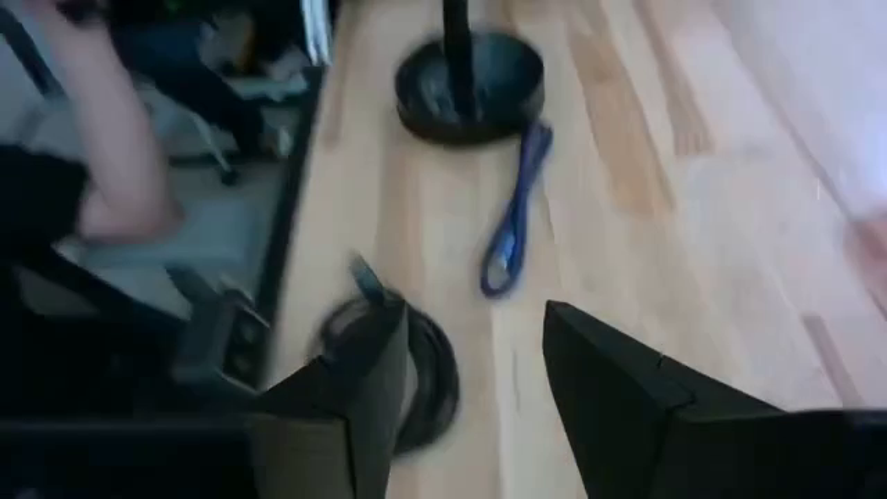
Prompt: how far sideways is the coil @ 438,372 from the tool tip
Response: About 12 millimetres to the left.

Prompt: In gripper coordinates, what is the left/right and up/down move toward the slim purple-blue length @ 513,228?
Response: Go 38 millimetres to the right and 40 millimetres down.

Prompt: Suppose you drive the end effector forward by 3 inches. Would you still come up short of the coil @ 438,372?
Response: yes

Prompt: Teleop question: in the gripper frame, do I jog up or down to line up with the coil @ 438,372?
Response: For pointing at the coil @ 438,372, the required vertical shift in the gripper frame is down.

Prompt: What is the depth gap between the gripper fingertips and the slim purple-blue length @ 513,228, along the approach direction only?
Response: About 193 millimetres along the axis.

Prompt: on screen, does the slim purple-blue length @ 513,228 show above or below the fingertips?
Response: In the image, the slim purple-blue length @ 513,228 is above the fingertips.

